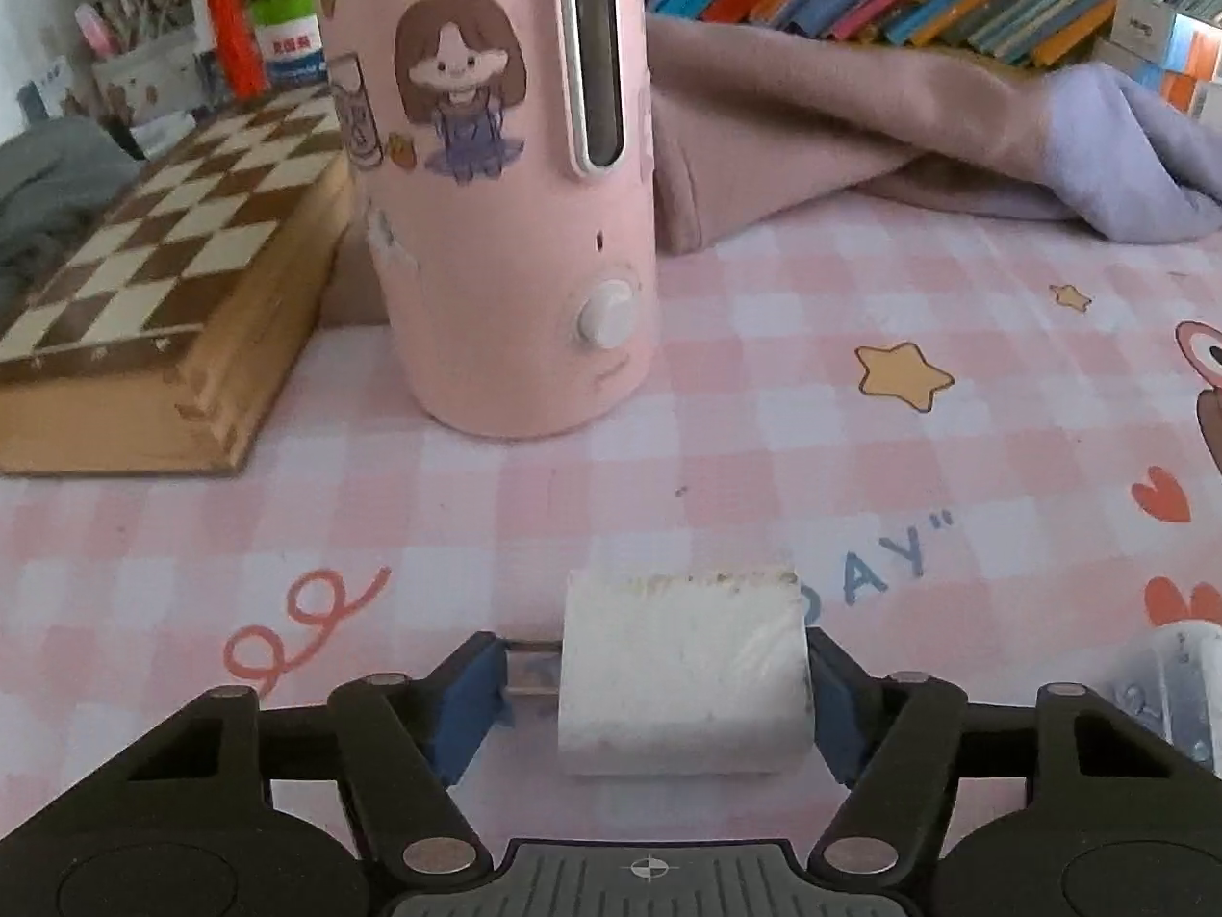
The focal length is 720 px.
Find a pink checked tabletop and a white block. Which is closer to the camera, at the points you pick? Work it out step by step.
Pink checked tabletop: pixel (844, 405), depth ~ 22.2 cm
White block: pixel (680, 675), depth ~ 13.1 cm
Compare the depths: 13.1 < 22.2
Closer to the camera: white block
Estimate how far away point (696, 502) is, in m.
0.198
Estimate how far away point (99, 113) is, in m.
0.405
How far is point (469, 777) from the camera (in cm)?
14.8
